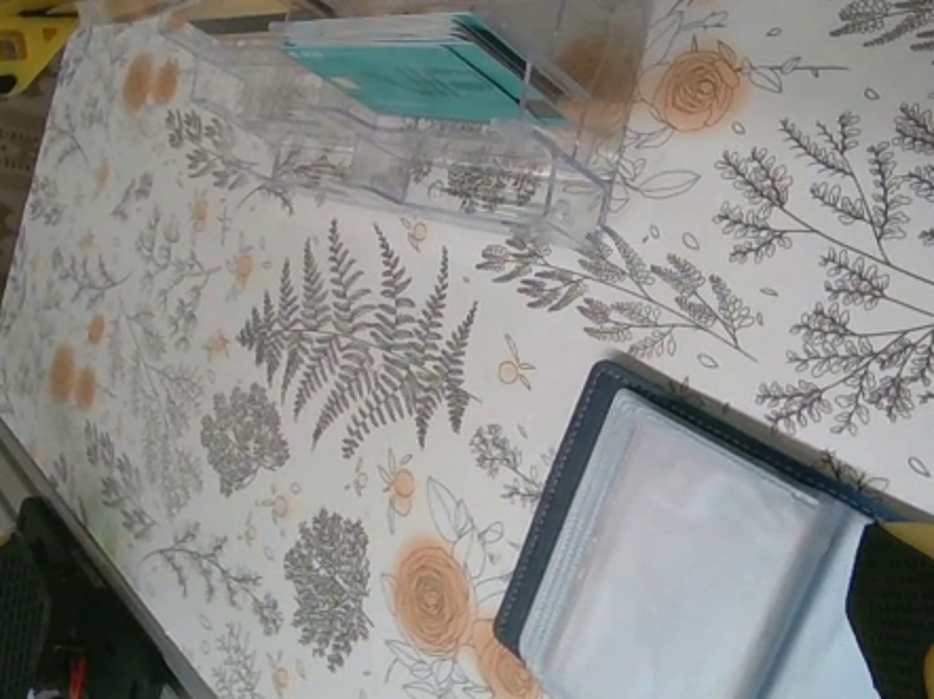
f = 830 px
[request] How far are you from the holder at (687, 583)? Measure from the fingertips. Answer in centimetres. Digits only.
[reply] 15.9
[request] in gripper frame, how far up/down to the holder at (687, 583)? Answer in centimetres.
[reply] down: 10.6
